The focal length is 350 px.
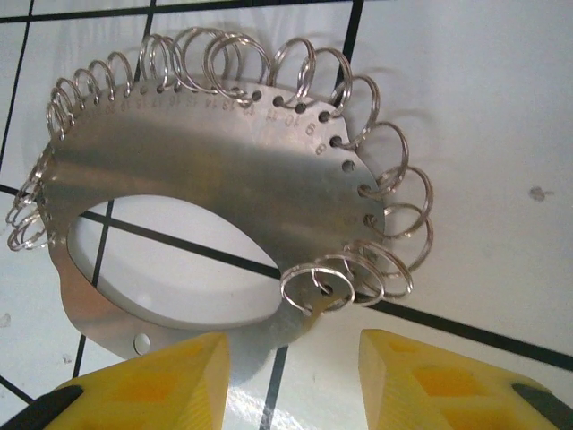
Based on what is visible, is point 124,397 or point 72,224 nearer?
point 124,397

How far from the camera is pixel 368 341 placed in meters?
0.08

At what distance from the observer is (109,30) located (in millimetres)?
174

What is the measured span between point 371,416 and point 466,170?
0.07 meters

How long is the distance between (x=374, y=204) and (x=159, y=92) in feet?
0.35

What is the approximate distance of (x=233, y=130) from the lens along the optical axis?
138mm

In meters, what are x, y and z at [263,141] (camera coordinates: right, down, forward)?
(-0.008, -0.029, 0.131)

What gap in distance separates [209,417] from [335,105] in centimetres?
9.9

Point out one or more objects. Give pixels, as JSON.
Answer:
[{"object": "keyring", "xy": [225, 179]}]

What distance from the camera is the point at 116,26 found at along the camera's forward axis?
0.565 feet

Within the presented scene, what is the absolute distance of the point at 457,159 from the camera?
0.340 ft

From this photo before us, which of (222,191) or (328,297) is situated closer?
(328,297)

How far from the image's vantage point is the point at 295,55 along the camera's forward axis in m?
0.13

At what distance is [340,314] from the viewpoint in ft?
0.38

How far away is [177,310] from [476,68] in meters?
0.14

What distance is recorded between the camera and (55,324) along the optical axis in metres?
0.17

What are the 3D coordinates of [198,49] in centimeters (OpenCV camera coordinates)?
(-3.7, -7.2, 14.9)

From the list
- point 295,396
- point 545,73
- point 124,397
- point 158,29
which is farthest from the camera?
point 158,29
